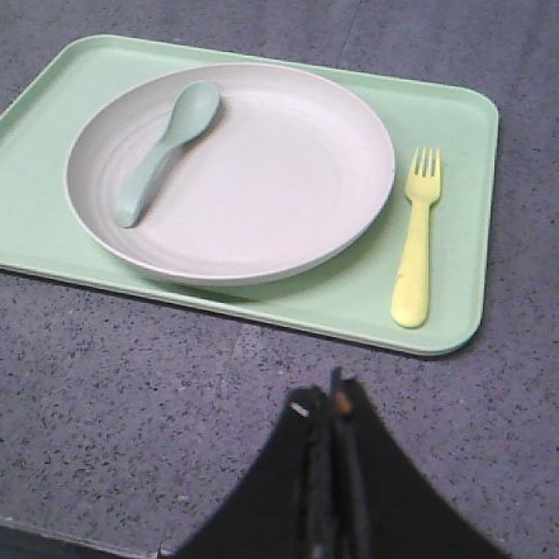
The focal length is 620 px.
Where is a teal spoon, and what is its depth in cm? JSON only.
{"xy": [194, 112], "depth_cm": 48.5}
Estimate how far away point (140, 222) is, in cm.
42.6
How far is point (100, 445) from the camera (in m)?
0.327
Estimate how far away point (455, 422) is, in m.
0.338
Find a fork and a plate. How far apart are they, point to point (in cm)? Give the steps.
Fork: pixel (411, 293), depth ≈ 38.1 cm
Plate: pixel (287, 179), depth ≈ 45.8 cm
Difference across the image ≈ 11.3 cm
Depth difference = 45.8 - 38.1 = 7.7 cm
Straight-line distance = √(difference across the image² + depth difference²) = √(11.3² + 7.7²) = 13.7 cm
